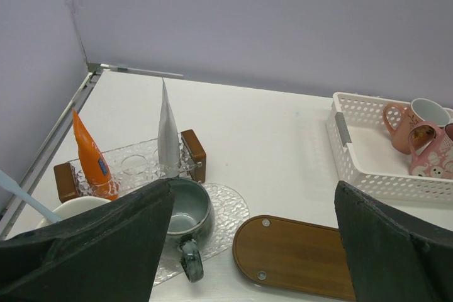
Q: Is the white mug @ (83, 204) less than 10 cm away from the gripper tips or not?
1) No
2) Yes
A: 1)
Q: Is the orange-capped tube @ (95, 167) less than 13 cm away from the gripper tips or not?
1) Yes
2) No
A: 2)
